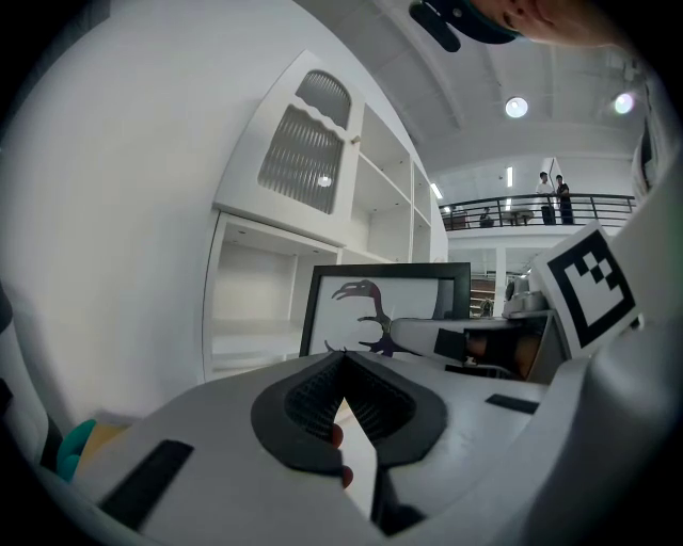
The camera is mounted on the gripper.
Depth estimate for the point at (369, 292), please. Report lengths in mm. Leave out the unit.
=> 192
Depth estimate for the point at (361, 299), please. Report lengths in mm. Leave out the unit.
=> 196
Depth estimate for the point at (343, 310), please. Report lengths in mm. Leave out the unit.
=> 208
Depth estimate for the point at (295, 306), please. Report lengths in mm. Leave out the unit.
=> 533
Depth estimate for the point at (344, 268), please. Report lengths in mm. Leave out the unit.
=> 225
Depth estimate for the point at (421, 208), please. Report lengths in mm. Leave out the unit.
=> 936
